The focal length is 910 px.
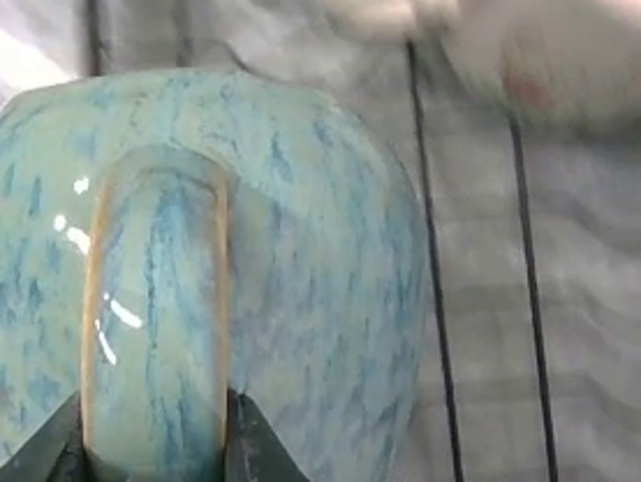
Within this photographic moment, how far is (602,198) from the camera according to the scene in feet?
1.29

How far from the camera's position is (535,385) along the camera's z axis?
36.2cm

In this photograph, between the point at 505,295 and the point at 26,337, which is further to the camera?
the point at 505,295

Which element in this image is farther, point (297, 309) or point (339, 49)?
point (339, 49)

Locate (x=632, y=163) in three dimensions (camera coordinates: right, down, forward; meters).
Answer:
(0.126, -0.031, 0.394)

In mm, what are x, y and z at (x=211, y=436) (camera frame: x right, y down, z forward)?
(-14, 26, 117)

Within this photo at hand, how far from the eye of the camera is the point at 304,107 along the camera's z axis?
0.17m

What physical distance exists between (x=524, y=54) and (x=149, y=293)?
22.5 centimetres

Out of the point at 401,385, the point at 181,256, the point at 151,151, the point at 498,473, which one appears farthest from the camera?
the point at 498,473

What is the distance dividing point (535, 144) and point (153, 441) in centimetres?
29.5

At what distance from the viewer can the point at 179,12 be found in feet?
1.26

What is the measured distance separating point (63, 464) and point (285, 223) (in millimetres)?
61

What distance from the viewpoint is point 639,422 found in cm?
36.5

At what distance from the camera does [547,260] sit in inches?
14.67

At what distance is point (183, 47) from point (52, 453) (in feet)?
0.97

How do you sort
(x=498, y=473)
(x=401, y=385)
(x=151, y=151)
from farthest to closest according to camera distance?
1. (x=498, y=473)
2. (x=401, y=385)
3. (x=151, y=151)

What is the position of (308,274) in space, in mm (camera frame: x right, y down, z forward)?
(-2, 6, 156)

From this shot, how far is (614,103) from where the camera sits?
0.33m

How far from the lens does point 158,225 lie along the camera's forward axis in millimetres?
121

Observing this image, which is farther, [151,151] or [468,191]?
[468,191]

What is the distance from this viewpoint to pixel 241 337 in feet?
0.48

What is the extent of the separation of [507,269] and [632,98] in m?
0.08

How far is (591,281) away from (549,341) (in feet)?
0.10
